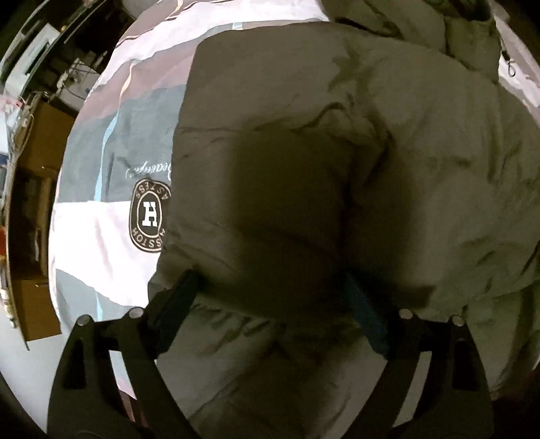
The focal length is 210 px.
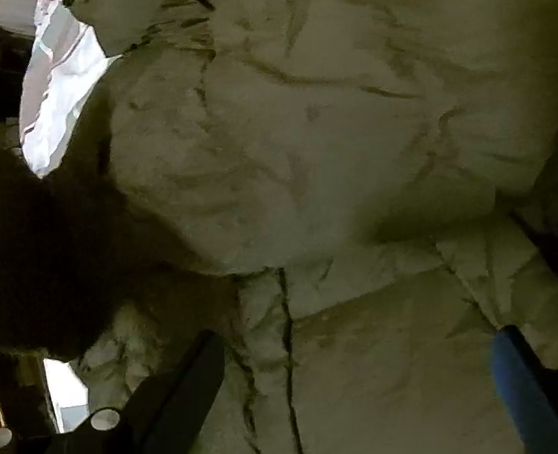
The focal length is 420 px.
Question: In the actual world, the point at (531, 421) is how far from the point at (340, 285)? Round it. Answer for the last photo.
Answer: The actual distance between the point at (531, 421) and the point at (340, 285) is close to 6 inches.

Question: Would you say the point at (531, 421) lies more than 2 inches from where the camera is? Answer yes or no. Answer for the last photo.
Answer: Yes.

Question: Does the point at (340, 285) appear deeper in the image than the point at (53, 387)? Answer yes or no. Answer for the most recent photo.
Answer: No.

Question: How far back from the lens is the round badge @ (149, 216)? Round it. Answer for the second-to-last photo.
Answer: The distance between the lens and the round badge @ (149, 216) is 7 inches.

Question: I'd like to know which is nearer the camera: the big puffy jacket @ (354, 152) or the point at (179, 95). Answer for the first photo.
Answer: Looking at the big puffy jacket @ (354, 152) and the point at (179, 95), the camera sits closer to the big puffy jacket @ (354, 152).

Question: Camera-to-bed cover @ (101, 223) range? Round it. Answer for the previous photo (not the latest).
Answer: The camera sees the bed cover @ (101, 223) at a depth of 8 inches.

